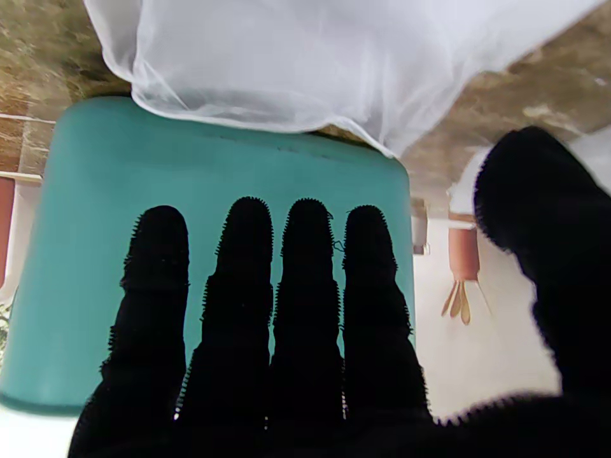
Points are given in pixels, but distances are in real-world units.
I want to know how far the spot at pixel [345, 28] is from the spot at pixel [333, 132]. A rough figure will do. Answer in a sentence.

The distance separating the spot at pixel [345, 28] and the spot at pixel [333, 132] is roughly 0.10 m.

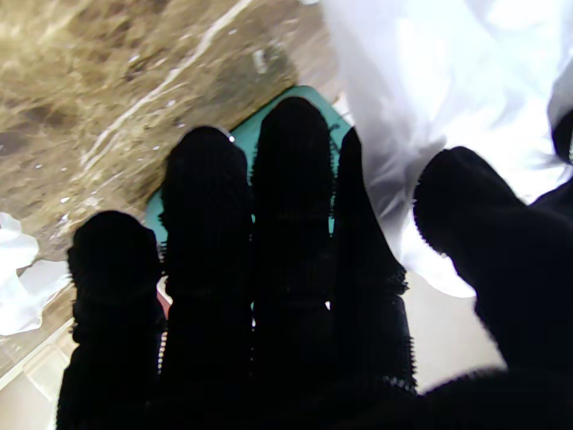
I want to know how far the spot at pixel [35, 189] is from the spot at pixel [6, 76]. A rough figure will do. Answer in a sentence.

The distance separating the spot at pixel [35, 189] and the spot at pixel [6, 76] is roughly 0.08 m.

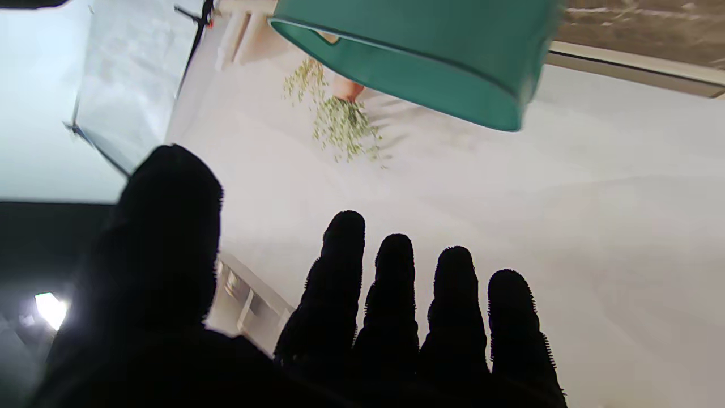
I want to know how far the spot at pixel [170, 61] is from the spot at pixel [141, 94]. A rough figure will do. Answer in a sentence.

The distance separating the spot at pixel [170, 61] and the spot at pixel [141, 94] is roughly 0.38 m.

